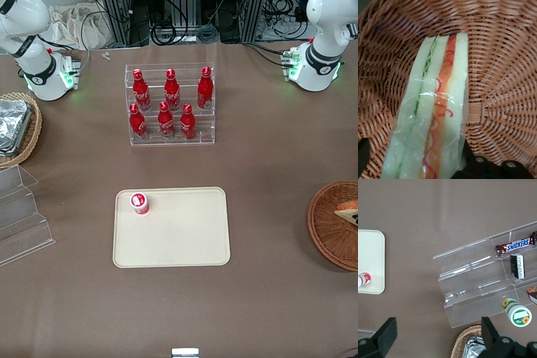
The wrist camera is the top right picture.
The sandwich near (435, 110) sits 129 millimetres from the camera.
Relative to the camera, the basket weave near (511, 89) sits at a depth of 198 millimetres.
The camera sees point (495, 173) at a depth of 104 millimetres.
